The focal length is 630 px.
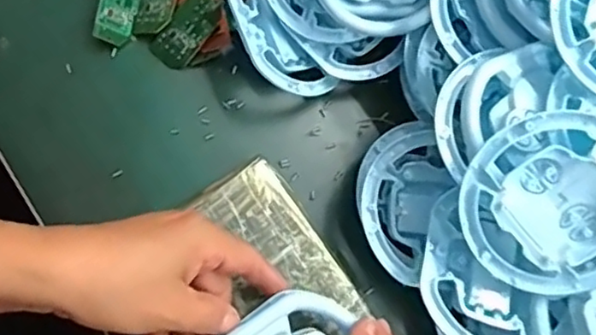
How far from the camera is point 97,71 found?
1.401ft

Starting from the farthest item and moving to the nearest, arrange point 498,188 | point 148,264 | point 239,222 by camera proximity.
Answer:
point 239,222 > point 498,188 > point 148,264

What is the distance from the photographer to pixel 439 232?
0.403 m

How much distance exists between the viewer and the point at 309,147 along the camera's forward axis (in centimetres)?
45.6

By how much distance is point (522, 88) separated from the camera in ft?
1.265

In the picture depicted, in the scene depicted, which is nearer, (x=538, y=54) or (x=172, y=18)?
(x=538, y=54)

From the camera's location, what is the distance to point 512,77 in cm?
38.5

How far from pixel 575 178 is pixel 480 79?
0.075 meters

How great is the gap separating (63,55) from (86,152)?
0.071 meters

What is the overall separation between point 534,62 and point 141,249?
0.253 m

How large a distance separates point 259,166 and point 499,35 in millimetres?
174

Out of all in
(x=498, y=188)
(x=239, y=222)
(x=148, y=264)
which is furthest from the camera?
(x=239, y=222)

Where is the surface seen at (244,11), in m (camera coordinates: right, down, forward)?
(-0.036, -0.106, 0.418)

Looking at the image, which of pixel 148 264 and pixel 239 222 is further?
pixel 239 222

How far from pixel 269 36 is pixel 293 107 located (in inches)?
2.33

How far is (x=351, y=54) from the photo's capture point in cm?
45.5

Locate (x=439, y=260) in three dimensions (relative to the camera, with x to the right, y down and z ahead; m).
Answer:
(0.084, 0.054, 0.401)

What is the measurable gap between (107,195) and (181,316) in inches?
4.86

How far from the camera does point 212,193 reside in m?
0.410

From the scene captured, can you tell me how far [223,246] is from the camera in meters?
0.344

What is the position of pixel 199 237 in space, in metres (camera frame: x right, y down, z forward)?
(-0.052, 0.036, 0.332)

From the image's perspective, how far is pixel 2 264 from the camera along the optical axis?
0.948ft

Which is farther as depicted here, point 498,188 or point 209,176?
point 209,176
